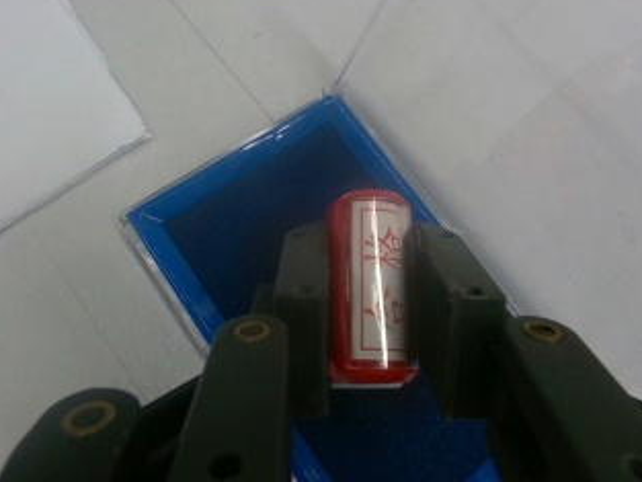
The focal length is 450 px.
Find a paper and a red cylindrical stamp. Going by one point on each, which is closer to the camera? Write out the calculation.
Paper: pixel (17, 117), depth: about 16.0 cm
Red cylindrical stamp: pixel (370, 214), depth: about 9.3 cm
Compare the depths: 9.3 < 16.0
Answer: red cylindrical stamp
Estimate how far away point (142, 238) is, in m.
0.138
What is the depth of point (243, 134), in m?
0.169
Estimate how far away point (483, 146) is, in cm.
17.7
